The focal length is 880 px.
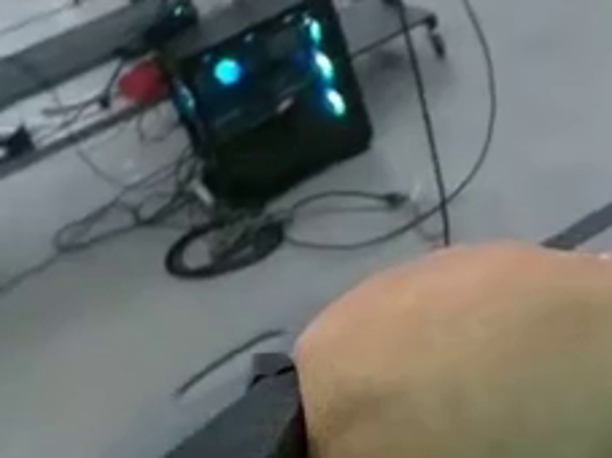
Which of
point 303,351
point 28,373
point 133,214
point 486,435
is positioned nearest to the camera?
point 486,435

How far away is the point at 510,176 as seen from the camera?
224.9cm

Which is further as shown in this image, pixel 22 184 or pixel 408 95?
pixel 22 184

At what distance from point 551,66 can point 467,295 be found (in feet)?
8.98

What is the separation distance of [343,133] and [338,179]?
152 millimetres

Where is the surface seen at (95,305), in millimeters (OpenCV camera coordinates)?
(-539, 203, 2385)

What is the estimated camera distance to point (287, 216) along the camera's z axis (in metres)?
2.43

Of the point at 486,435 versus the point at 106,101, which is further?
the point at 106,101

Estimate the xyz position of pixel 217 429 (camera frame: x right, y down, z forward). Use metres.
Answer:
(-0.008, 0.020, 0.088)

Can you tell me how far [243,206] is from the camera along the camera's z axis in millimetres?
2532

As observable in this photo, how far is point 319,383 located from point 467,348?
17 millimetres

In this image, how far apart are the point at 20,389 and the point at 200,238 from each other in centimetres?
59.9

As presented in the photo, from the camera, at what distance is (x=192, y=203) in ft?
8.63

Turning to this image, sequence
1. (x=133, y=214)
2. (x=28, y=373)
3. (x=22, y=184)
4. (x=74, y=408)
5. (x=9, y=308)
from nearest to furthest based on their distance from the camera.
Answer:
(x=74, y=408) < (x=28, y=373) < (x=9, y=308) < (x=133, y=214) < (x=22, y=184)

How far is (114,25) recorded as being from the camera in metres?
2.46

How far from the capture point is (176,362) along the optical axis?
6.795 feet

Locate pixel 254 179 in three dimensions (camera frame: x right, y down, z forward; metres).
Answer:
(-0.135, -0.140, 2.519)

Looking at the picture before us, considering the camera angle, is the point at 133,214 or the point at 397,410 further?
the point at 133,214

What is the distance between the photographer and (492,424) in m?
0.08

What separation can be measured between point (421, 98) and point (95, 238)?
41.68 inches

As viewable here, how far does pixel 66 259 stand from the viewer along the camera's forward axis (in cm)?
262.8

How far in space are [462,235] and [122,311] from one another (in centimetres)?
89.2

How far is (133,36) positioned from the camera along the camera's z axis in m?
2.43
